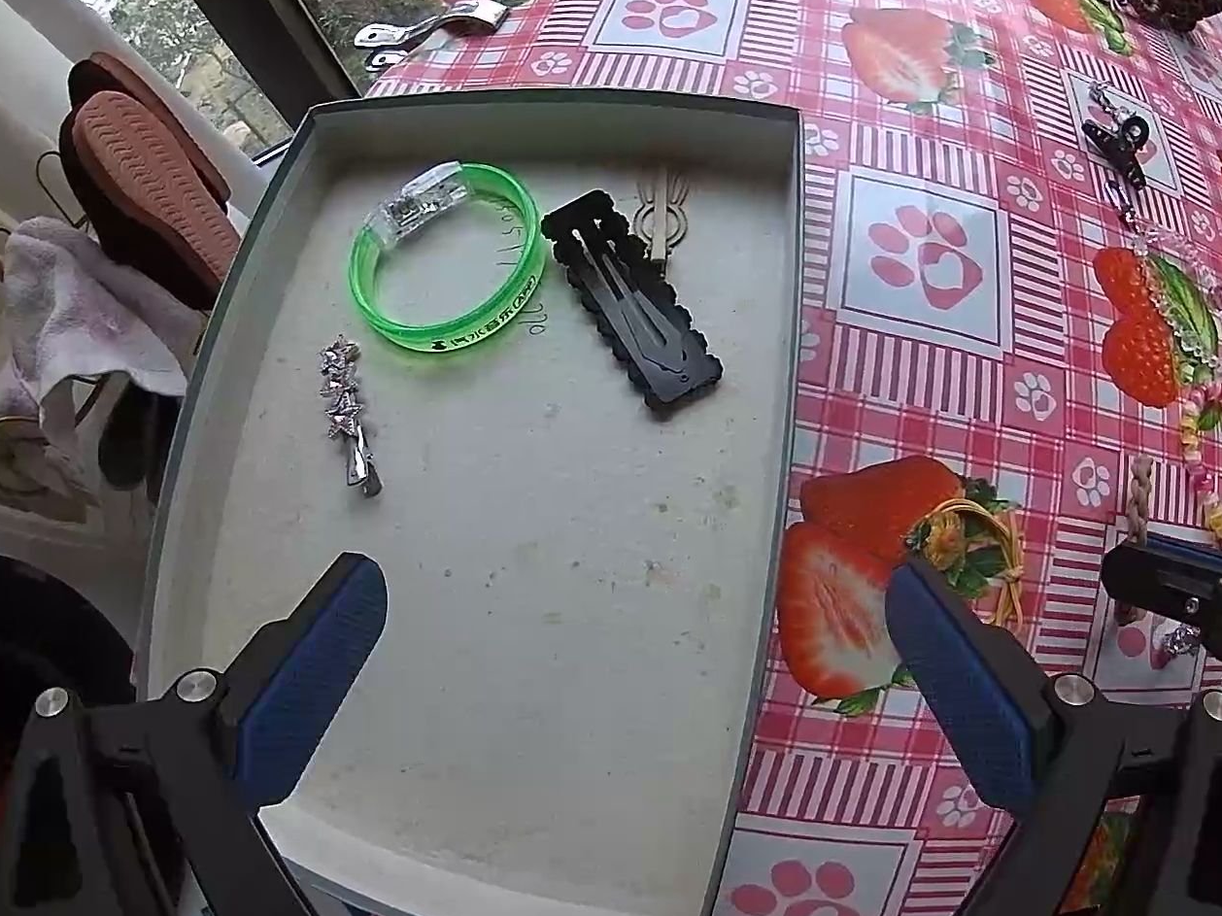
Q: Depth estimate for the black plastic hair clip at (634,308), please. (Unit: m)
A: Approximately 0.205 m
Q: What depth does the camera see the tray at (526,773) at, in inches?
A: Approximately 6.4 in
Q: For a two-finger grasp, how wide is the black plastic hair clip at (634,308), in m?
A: Approximately 0.028 m
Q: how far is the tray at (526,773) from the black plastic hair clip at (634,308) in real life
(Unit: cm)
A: Approximately 16.2 cm
